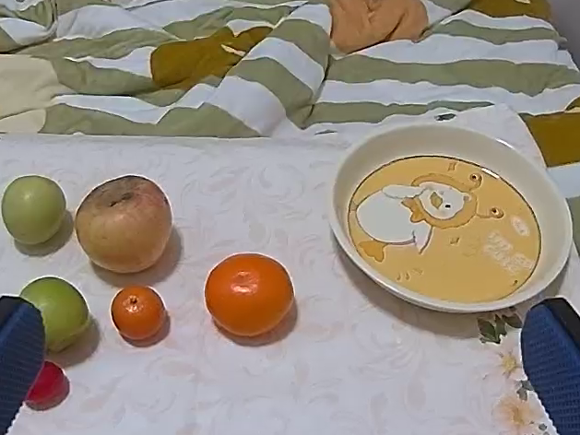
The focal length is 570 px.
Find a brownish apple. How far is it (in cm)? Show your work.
Pixel: (122, 224)
Edges: (78, 241), (169, 210)
Span in pixels = sqrt((169 - 78)**2 + (241 - 210)**2) = 96 px
True span ~ 7.0 cm
Depth = focal length * true span / span in pixels = 570 * 7.0 / 96 = 41.6 cm
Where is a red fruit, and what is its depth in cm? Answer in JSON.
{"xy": [55, 382], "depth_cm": 32.7}
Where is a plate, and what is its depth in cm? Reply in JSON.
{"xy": [444, 216], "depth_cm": 45.3}
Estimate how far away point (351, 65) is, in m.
0.981
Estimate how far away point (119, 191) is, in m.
0.399
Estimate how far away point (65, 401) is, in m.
0.329
